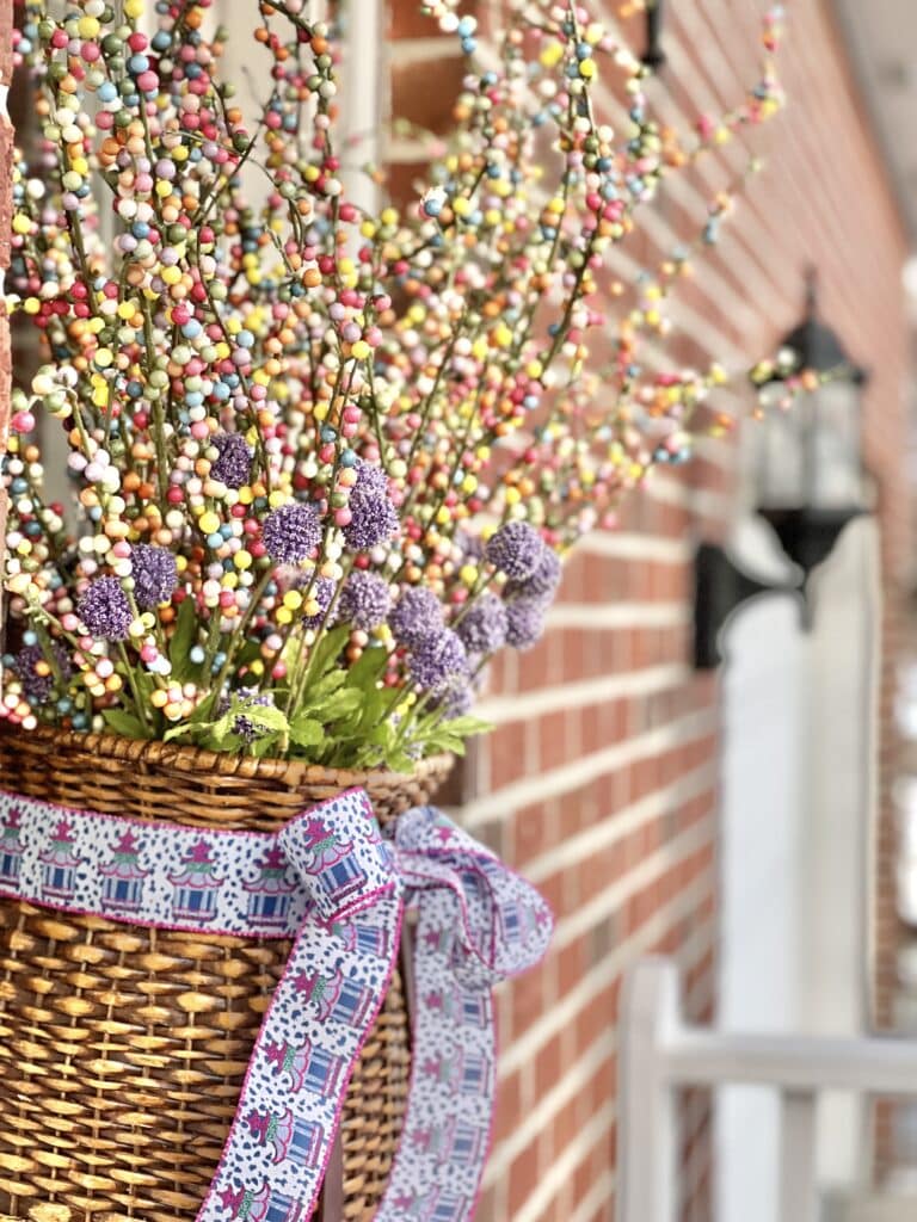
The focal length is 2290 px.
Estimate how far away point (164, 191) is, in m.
1.243
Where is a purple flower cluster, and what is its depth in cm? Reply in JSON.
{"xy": [369, 510], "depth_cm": 124.4}
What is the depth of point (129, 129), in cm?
124.0
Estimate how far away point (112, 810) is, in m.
1.274
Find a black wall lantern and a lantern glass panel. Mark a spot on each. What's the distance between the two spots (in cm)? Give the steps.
Black wall lantern: pixel (794, 477), depth ≈ 235.8 cm
Lantern glass panel: pixel (834, 448), depth ≈ 241.7 cm
Offset in the image plane ≈ 6.2 cm
Depth offset = 241.7 - 235.8 = 5.9 cm
Straight-line distance = sqrt(offset in the image plane^2 + depth offset^2) = sqrt(6.2^2 + 5.9^2) = 8.6 cm
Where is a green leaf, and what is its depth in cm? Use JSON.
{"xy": [184, 641], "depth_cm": 128.9}
